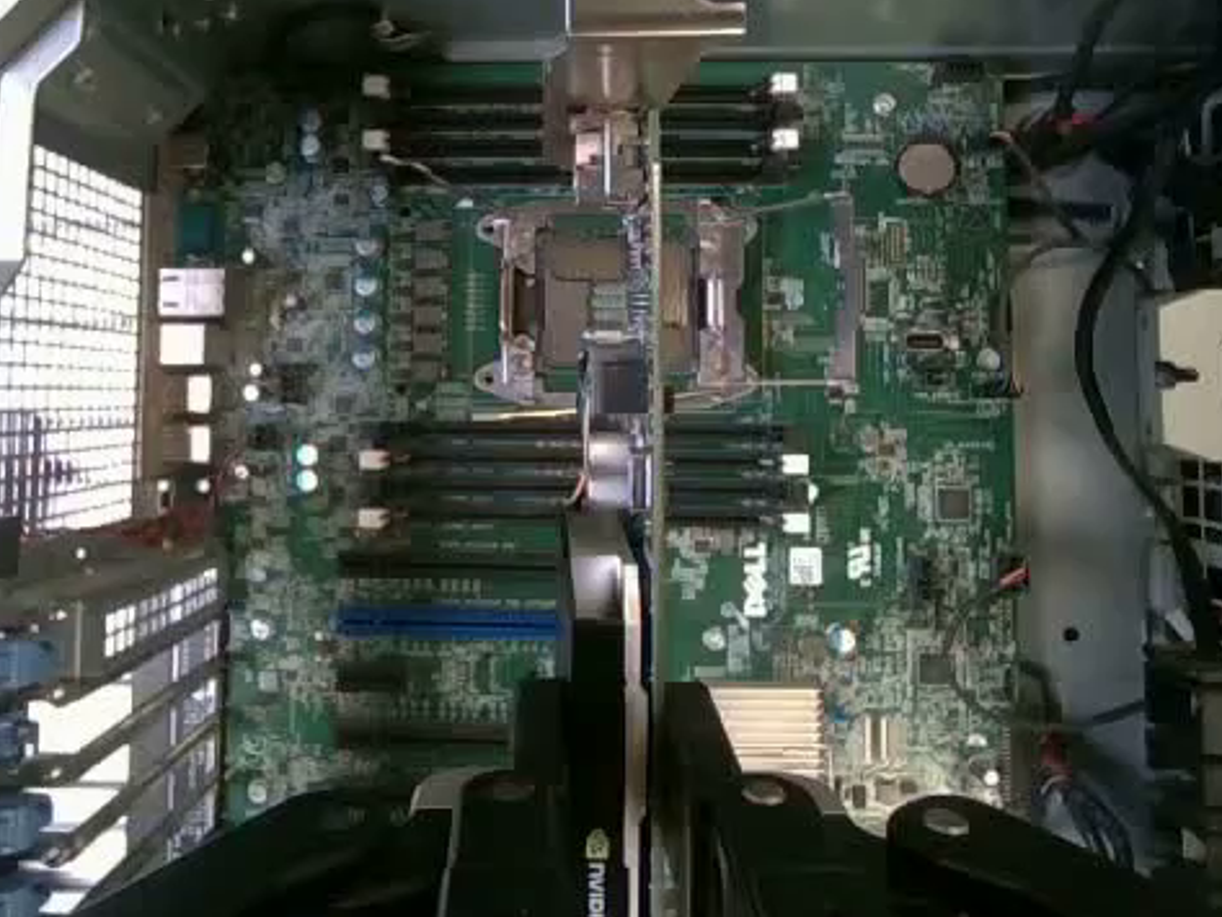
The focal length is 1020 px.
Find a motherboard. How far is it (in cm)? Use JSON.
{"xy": [412, 269], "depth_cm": 37.9}
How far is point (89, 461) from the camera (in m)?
0.313
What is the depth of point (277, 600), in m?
0.375
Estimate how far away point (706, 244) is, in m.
0.366
